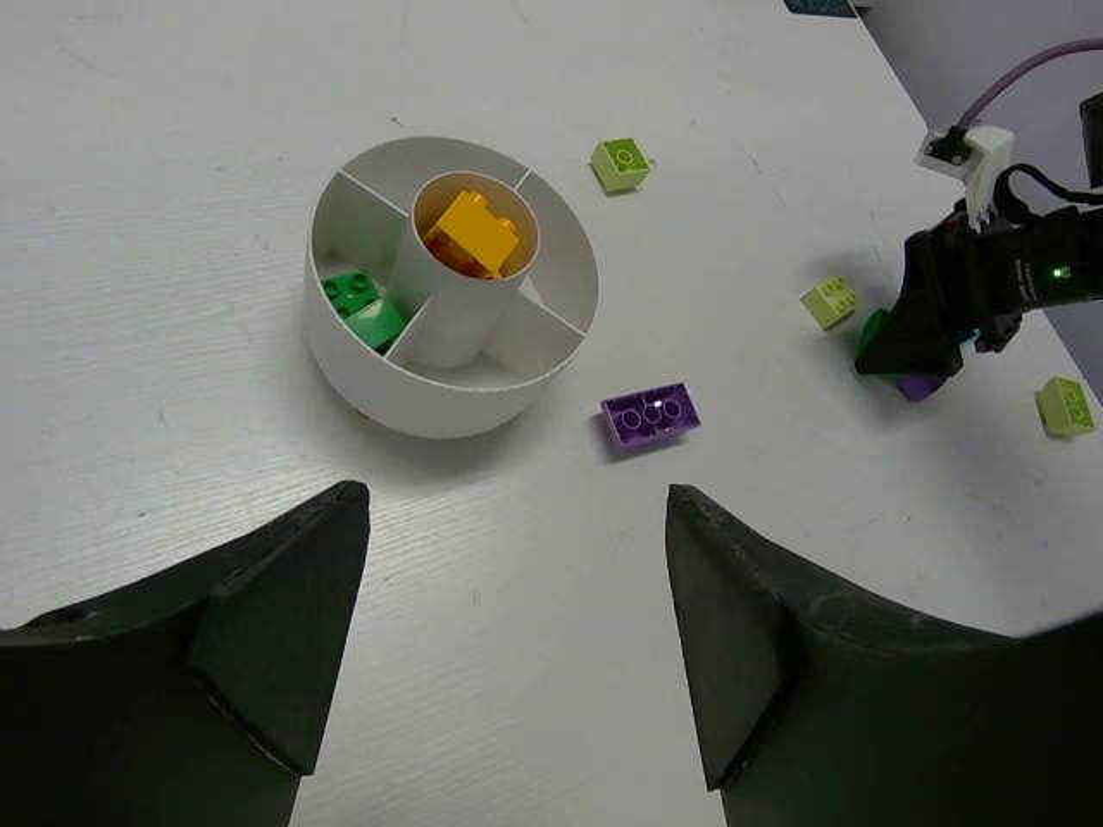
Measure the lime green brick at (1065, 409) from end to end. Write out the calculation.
True span ≈ 5.3 cm
Edge pixels: (1057, 378), (1072, 437)
Span in the image = √((1072 - 1057)² + (437 - 378)²) = 61 px
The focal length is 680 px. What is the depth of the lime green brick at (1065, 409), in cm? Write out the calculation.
Depth = focal length · true span / span in the image = 680 · 5.3 / 61 = 59.1 cm
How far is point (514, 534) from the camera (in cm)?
39.2
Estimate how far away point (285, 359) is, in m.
0.382
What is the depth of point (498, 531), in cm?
39.0
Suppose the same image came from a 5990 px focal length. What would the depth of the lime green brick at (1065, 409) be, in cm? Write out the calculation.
Depth = focal length · true span / span in the image = 5990 · 5.3 / 61 = 520.4 cm
